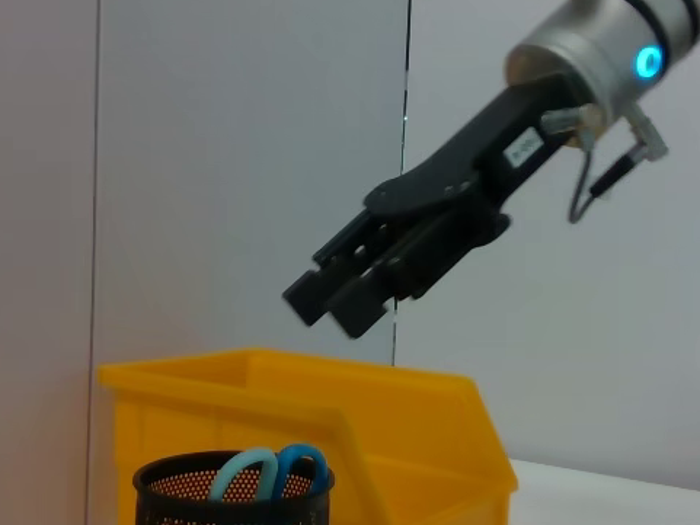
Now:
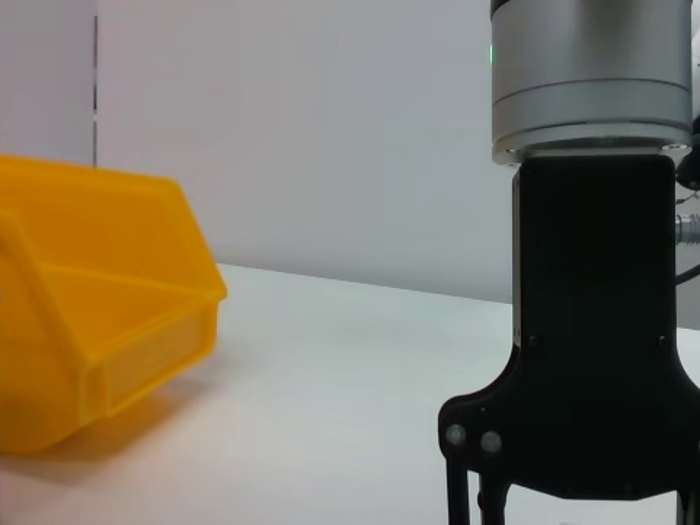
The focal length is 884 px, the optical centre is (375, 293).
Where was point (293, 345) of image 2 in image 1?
out of view
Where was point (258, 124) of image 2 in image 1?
[544, 325]
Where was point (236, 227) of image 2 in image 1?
[523, 423]
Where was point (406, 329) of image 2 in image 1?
out of view
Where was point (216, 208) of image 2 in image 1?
[503, 404]
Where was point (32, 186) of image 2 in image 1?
[351, 385]
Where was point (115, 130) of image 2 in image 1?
[414, 333]
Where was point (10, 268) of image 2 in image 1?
[338, 456]
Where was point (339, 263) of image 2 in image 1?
[628, 461]
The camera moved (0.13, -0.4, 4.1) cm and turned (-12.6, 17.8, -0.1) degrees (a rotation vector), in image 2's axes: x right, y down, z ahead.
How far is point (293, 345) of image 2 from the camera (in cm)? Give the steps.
Same point in image 1: out of view, so can't triangulate
Depth by eye ≈ 62.0 cm
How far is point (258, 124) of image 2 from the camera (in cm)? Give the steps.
Same point in image 1: (544, 325)
Lens distortion: small
With the camera's turn undone = (544, 325) rotated by (12.6, -17.8, 0.1) degrees = (266, 128)
Parallax in x = 266 - 258 = 8 px, too small to triangulate
Depth by eye ≈ 80.3 cm
